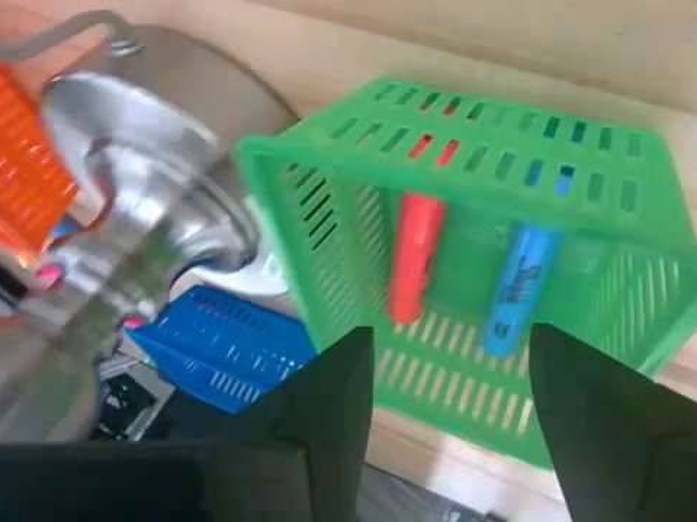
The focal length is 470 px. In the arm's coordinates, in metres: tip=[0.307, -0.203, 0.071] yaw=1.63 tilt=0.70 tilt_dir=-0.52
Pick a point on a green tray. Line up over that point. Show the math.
Green tray: pixel (530, 218)
Spot straight below the gripper: (540, 151)
Gap right in the image ≈ 0.008 m, after correcting for the viewing angle (in raw pixels, the point is left of the landing spot)
Gap up in the image ≈ 0.029 m, after correcting for the viewing angle (in raw pixels, the point is below the landing spot)
Image right, in the arm's axes = (cos(yaw), sin(yaw)) = (cos(1.63), sin(1.63)) = (-0.059, 0.998)
Image up, in the arm's axes = (-sin(yaw), cos(yaw)) = (-0.998, -0.059)
Move = gap right · image right + gap up · image up = 0.008 · (-0.059, 0.998) + 0.029 · (-0.998, -0.059) = (-0.029, 0.006) m
Target = tip + move = (0.307, -0.203) + (-0.029, 0.006) = (0.278, -0.197) m
Distance to move = √((-0.029)² + 0.006²) = 0.030 m
Lined up before moving (within 0.02 m)? 0.030 ≥ 0.02, so no
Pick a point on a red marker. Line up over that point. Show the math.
Red marker: pixel (414, 260)
Spot straight below the gripper: (540, 151)
Gap right in the image ≈ -0.033 m
Gap up in the image ≈ -0.048 m
Image right, in the arm's axes = (cos(yaw), sin(yaw)) = (cos(1.63), sin(1.63)) = (-0.059, 0.998)
Image up, in the arm's axes = (-sin(yaw), cos(yaw)) = (-0.998, -0.059)
Move = gap right · image right + gap up · image up = -0.033 · (-0.059, 0.998) + (-0.048) · (-0.998, -0.059) = (0.050, -0.030) m
Target = tip + move = (0.307, -0.203) + (0.050, -0.030) = (0.357, -0.233) m
Distance to move = √(0.050² + (-0.030)²) = 0.058 m
Lined up before moving (within 0.02 m)? 0.058 ≥ 0.02, so no
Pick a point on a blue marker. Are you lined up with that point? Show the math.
Blue marker: pixel (519, 290)
Spot straight below the gripper: (540, 151)
Gap right in the image ≈ 0.008 m, after correcting for the viewing angle (in raw pixels, the point is left of the landing spot)
Gap up in the image ≈ -0.048 m
Image right, in the arm's axes = (cos(yaw), sin(yaw)) = (cos(1.63), sin(1.63)) = (-0.059, 0.998)
Image up, in the arm's axes = (-sin(yaw), cos(yaw)) = (-0.998, -0.059)
Move = gap right · image right + gap up · image up = 0.008 · (-0.059, 0.998) + (-0.048) · (-0.998, -0.059) = (0.047, 0.011) m
Target = tip + move = (0.307, -0.203) + (0.047, 0.011) = (0.354, -0.192) m
Distance to move = √(0.047² + 0.011²) = 0.048 m
Lined up (within 0.02 m)? 0.048 ≥ 0.02, so no
